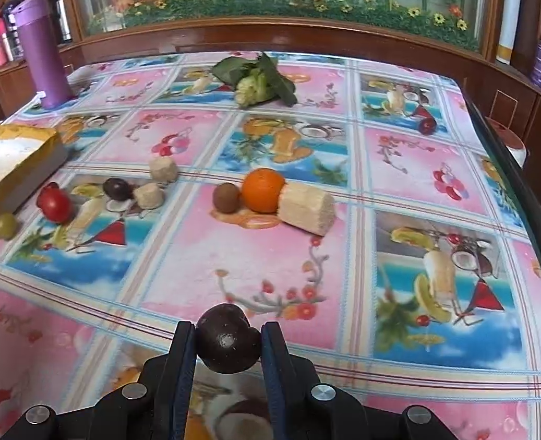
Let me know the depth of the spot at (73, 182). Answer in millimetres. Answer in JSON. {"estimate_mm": 278}
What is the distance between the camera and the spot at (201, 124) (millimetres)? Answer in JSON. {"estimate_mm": 356}
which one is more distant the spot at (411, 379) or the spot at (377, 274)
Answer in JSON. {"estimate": "spot at (377, 274)"}
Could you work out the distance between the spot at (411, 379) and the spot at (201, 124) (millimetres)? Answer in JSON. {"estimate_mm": 326}
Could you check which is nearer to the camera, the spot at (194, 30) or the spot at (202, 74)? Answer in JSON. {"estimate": "spot at (202, 74)"}
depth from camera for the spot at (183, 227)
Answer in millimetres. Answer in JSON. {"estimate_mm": 235}
